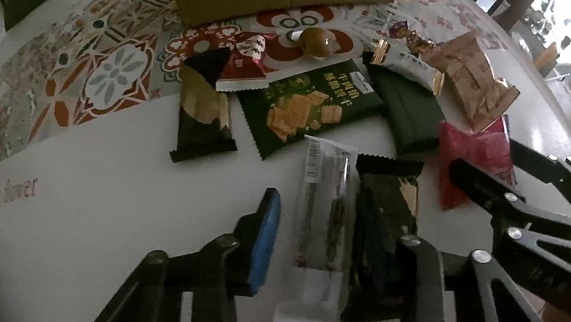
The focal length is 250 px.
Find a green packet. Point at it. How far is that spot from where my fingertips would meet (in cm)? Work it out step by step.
Where the fingertips would meet: at (317, 196), depth ≈ 13.1 cm
Green packet: at (317, 100), depth ≈ 15.3 cm
Ahead = object depth − fingertip depth = 15.3 − 13.1 = 2.2 cm
Right of the fingertips ≈ 0.0 cm
Down from the fingertips ≈ -5.4 cm
Straight-line distance = √(ahead² + right² + down²) = √(2.2² + 0.0² + (-5.4)²) = 5.8 cm
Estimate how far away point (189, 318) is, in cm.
8.8
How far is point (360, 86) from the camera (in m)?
0.162
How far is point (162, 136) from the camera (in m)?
0.140
